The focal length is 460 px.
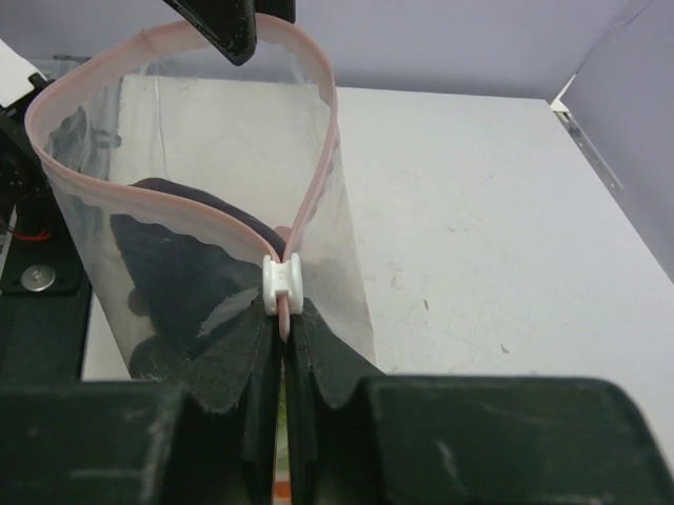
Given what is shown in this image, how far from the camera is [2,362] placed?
36.3 cm

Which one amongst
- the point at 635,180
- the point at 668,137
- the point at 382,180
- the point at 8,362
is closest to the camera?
the point at 8,362

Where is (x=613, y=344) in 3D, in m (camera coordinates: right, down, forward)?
(0.311, 0.104, 0.546)

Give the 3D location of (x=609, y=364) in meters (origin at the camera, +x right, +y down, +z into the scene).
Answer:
(0.296, 0.123, 0.527)

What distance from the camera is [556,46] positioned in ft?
2.54

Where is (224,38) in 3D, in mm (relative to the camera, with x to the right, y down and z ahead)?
(-47, -89, 185)

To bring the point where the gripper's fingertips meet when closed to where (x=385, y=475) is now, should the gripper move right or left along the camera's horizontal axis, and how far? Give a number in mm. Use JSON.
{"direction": "right", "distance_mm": 21}

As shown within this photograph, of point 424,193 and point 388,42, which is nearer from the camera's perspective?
point 424,193

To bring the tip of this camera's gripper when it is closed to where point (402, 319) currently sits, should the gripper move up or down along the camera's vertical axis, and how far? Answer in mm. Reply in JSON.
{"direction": "down", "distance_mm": 53}

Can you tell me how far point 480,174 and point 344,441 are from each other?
2.205 ft

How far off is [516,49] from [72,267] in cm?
72.9

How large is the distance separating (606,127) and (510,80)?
17.0cm

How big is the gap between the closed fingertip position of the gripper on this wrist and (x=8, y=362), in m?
0.35

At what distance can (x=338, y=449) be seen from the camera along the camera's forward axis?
48 mm

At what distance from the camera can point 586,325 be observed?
55.3 centimetres

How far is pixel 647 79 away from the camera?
0.71 meters

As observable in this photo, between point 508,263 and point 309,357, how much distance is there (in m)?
0.53

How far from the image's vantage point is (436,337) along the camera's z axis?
1.617ft

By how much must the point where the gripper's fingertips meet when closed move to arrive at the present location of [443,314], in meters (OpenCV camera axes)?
(0.133, 0.049, 0.364)

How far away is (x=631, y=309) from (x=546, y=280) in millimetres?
108

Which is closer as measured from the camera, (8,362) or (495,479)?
(495,479)

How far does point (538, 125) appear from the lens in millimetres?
788

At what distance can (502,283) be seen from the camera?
56.0cm

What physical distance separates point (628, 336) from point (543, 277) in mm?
110

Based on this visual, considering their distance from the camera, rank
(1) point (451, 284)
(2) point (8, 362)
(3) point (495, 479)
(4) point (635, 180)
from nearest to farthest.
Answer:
(3) point (495, 479)
(2) point (8, 362)
(1) point (451, 284)
(4) point (635, 180)

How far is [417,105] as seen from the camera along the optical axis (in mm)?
741

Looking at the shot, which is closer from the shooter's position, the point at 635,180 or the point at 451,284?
the point at 451,284
